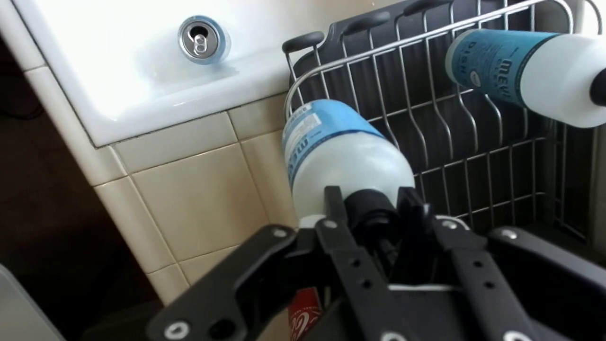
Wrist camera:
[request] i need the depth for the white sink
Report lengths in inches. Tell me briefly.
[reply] About 20.7 inches.
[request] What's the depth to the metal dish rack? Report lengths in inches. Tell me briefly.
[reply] Depth: 18.0 inches.
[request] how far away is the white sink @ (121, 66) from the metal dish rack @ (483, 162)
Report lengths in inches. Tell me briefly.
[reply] It's about 21.1 inches.
